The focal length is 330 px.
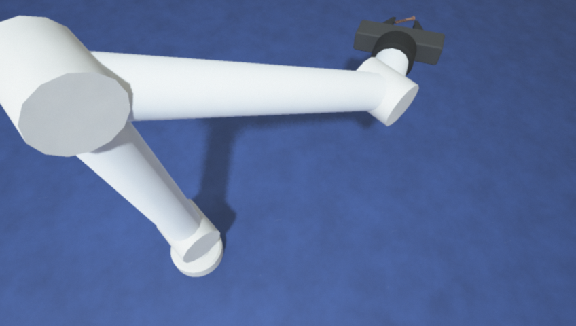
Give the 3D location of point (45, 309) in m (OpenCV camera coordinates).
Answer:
(-0.396, 0.239, 0.535)

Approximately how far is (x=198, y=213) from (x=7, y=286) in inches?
14.13

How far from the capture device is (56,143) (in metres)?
0.22

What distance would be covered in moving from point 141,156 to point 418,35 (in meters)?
0.45

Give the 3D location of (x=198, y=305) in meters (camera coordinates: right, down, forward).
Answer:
(-0.151, 0.241, 0.554)

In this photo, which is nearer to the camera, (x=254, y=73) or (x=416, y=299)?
(x=254, y=73)

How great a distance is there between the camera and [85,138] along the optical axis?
0.23m

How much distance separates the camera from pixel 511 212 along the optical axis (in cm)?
69.7

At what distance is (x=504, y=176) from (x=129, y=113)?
2.618ft

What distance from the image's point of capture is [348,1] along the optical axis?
3.665ft

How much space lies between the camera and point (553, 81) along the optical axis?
955mm

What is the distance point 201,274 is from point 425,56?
0.52 meters

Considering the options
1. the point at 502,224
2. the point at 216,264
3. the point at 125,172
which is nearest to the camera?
the point at 125,172

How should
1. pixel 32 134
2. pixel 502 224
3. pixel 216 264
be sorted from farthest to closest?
pixel 502 224 > pixel 216 264 > pixel 32 134

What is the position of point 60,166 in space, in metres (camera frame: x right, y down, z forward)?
(-0.476, 0.008, 0.684)

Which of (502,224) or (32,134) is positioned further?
(502,224)

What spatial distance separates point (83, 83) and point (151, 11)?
0.95 metres

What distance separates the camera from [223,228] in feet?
2.08

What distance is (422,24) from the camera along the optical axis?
1071 mm

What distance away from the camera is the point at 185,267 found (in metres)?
0.55

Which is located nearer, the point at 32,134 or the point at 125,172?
the point at 32,134

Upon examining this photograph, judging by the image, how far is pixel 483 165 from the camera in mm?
764

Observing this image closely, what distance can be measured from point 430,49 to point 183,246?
0.48m
